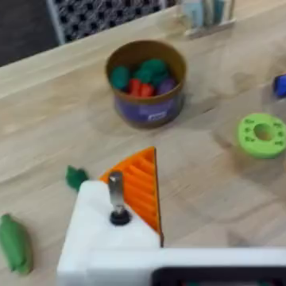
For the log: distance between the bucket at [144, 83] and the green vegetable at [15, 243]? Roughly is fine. 32 cm.
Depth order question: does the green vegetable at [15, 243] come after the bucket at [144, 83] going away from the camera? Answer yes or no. No.
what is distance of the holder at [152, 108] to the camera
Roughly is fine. 48 cm.
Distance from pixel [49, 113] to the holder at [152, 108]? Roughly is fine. 22 cm.
